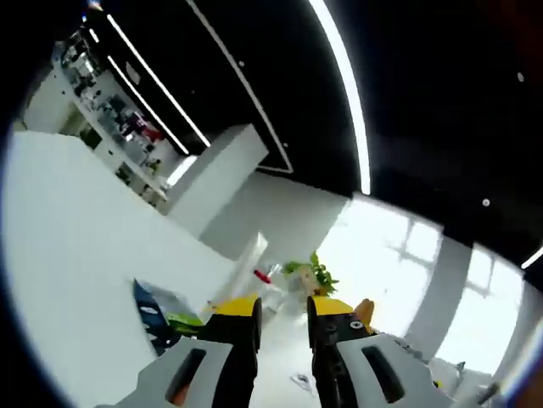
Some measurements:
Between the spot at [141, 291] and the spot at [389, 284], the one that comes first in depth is the spot at [141, 291].
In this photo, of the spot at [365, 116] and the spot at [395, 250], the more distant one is the spot at [395, 250].
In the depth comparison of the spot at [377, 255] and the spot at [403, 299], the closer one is the spot at [403, 299].
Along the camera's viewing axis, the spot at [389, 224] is 2.34 metres out.
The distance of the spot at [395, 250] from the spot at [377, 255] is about 0.30 metres.
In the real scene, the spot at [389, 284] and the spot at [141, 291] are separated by 2.51 metres, point to point.
